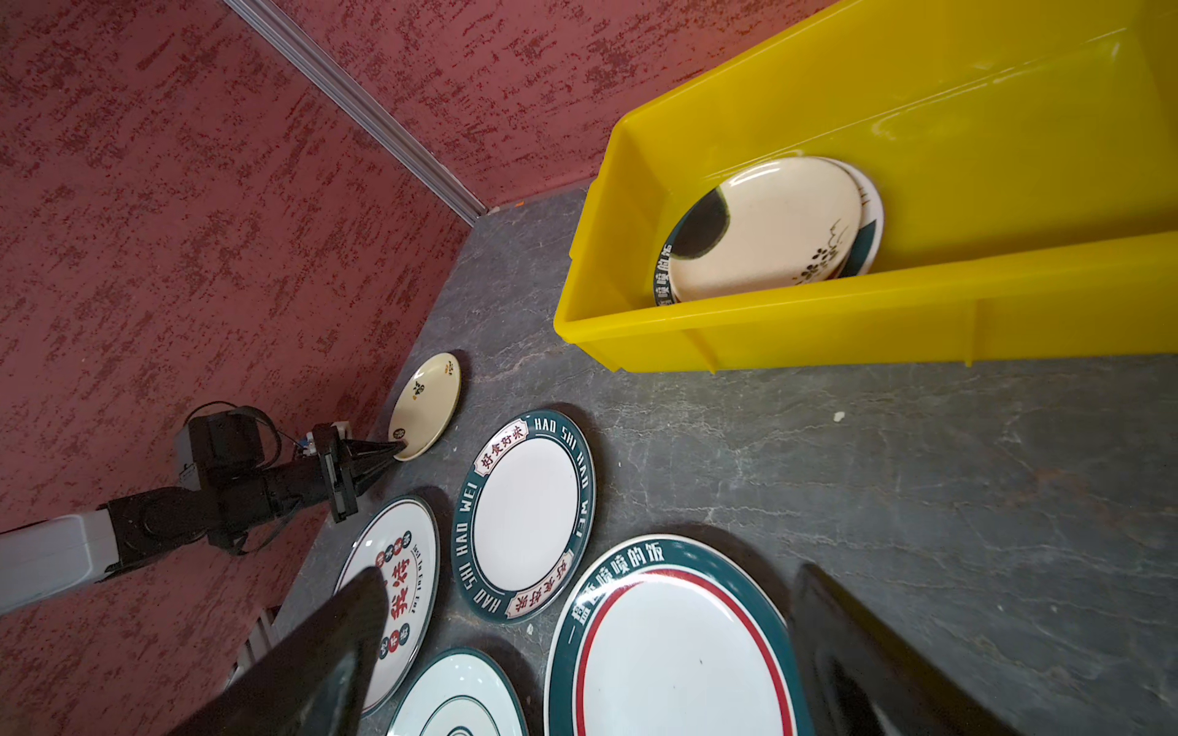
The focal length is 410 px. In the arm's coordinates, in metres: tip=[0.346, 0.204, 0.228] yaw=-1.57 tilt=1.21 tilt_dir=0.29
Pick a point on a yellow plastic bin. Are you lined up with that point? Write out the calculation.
Yellow plastic bin: pixel (1004, 118)
Spot straight below the gripper: (812, 659)
Gap right in the picture ≈ 0.217 m
Gap up in the picture ≈ 0.284 m
Picture right, in the arm's axes = (cos(yaw), sin(yaw)) = (cos(-1.57), sin(-1.57)) = (0.001, -1.000)
Picture up, in the arm's axes = (-sin(yaw), cos(yaw)) = (1.000, 0.001)
Move = gap right × picture right + gap up × picture up = 0.217 × (0.001, -1.000) + 0.284 × (1.000, 0.001) = (0.284, -0.217) m
Goal = tip + move = (0.346, 0.204) + (0.284, -0.217) = (0.630, -0.013) m
Length of the move = √(0.284² + (-0.217)²) = 0.357 m
Lined up (within 0.02 m)? 0.357 ≥ 0.02, so no
